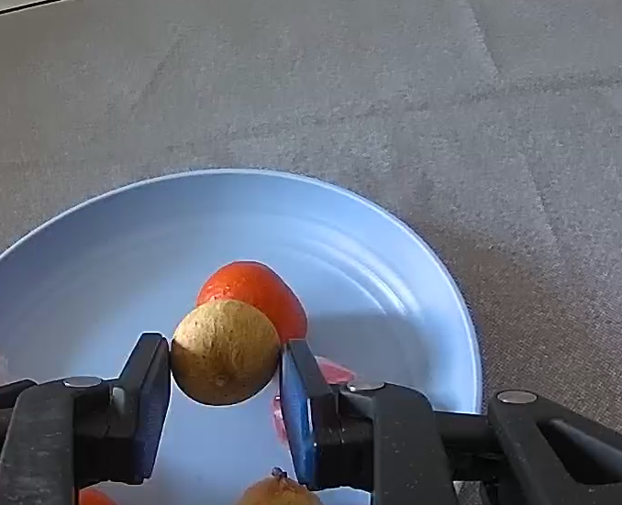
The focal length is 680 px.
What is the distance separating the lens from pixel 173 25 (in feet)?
1.418

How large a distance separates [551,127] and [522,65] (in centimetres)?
5.2

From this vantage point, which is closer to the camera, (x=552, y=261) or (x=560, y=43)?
(x=552, y=261)

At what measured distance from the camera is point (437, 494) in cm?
7.3

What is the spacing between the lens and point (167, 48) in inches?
16.21

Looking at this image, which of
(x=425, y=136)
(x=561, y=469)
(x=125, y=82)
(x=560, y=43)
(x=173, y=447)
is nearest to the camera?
(x=561, y=469)

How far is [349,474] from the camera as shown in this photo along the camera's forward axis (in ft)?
0.322

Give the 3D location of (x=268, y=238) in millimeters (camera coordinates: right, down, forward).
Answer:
(-17, -5, 275)

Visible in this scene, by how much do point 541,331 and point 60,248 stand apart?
0.191 meters

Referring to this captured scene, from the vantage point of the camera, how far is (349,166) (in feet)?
1.030

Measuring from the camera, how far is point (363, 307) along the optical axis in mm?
250

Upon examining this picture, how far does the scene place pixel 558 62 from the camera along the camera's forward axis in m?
0.343

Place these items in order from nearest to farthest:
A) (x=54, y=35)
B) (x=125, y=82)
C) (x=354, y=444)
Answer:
1. (x=354, y=444)
2. (x=125, y=82)
3. (x=54, y=35)

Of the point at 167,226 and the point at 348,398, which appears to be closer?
the point at 348,398

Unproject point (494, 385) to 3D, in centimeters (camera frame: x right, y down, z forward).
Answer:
(6.3, 4.5, 22.7)

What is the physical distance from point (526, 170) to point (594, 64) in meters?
0.094

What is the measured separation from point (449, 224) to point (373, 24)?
0.168m

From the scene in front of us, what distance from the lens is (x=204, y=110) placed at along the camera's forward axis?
0.361 m

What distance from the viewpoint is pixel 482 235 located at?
0.902ft

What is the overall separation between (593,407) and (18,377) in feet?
0.687

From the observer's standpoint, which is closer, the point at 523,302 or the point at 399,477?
the point at 399,477

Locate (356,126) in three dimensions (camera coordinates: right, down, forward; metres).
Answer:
(0.023, -0.061, 0.332)

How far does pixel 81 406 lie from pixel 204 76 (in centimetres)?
31.4
